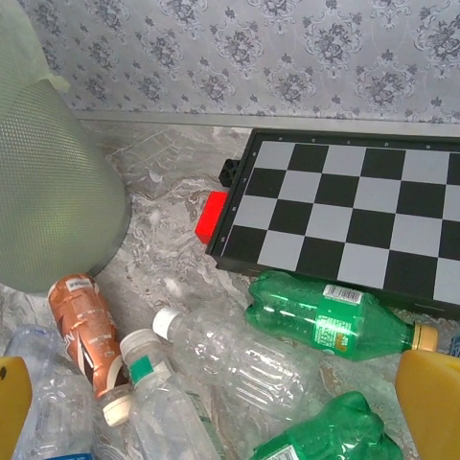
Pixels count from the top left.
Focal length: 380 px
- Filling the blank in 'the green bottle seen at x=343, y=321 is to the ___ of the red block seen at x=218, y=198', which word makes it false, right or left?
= left
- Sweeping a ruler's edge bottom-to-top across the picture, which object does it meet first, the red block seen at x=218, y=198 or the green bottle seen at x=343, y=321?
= the green bottle
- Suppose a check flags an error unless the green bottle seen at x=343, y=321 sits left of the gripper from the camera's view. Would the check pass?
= no
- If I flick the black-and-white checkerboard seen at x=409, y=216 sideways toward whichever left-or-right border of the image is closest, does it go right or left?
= right
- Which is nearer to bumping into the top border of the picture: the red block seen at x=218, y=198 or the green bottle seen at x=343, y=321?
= the red block
